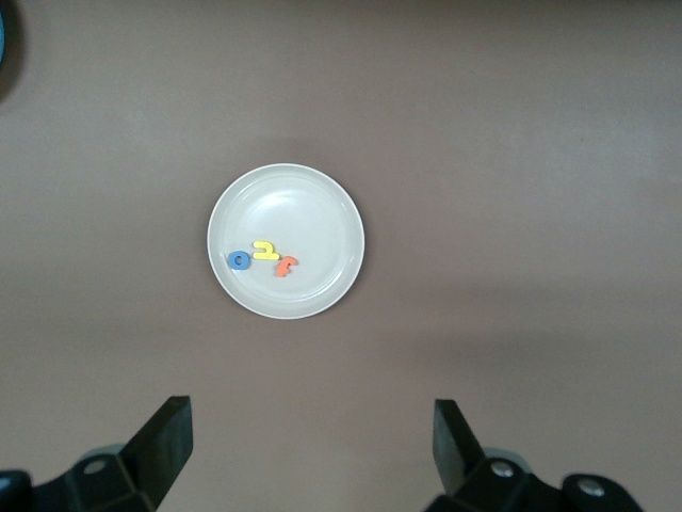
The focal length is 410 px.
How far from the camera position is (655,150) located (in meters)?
0.536

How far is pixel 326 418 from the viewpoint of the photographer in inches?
23.07

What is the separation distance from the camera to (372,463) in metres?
0.598

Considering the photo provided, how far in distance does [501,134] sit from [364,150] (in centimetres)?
17.7

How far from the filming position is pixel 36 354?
56.6cm

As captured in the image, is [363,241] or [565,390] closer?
[363,241]

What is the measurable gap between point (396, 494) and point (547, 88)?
60.1 centimetres

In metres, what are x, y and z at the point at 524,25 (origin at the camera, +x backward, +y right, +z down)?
(-0.511, 0.226, -0.291)

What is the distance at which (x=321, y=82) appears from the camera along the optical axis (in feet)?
1.698

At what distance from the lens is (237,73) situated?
1.687 feet

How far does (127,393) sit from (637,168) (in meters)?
0.760

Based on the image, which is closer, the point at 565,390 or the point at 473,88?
the point at 473,88

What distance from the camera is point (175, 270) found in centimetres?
55.1

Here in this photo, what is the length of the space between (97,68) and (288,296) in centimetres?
37.3

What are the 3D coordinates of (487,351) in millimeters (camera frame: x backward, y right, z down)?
(-573, 200, 131)

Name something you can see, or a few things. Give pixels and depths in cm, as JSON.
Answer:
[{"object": "beige plate", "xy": [309, 203], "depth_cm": 53.4}]

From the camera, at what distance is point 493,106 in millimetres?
524
